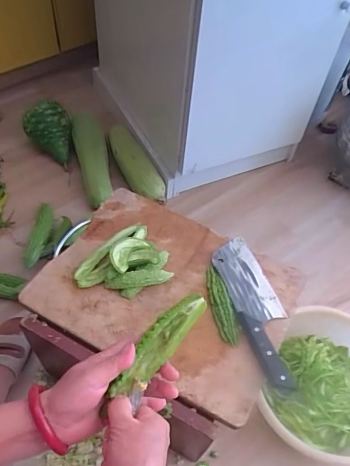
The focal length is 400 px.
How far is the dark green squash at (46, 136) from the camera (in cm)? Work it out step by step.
Edges: (56, 100), (56, 162)
Actual size ≈ 17.0 cm
Size in pixels = 162 - 100 = 62 px
Depth = focal length × actual size / size in pixels = 400 × 17.0 / 62 = 109.7 cm
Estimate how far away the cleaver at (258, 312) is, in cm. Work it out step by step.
Edges: (226, 243), (294, 388)
Actual size ≈ 25.9 cm
Size in pixels = √((294 - 226)² + (388 - 243)²) = 160 px
Depth = focal length × actual size / size in pixels = 400 × 25.9 / 160 = 64.8 cm
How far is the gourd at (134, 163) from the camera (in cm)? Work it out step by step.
Edges: (113, 125), (161, 202)
Actual size ≈ 24.6 cm
Size in pixels = √((161 - 113)² + (202 - 125)²) = 91 px
Depth = focal length × actual size / size in pixels = 400 × 24.6 / 91 = 108.1 cm
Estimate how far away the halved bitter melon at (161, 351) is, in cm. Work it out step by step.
Edges: (198, 293), (112, 398)
Actual size ≈ 14.3 cm
Size in pixels = √((198 - 112)² + (398 - 293)²) = 136 px
Depth = focal length × actual size / size in pixels = 400 × 14.3 / 136 = 42.1 cm
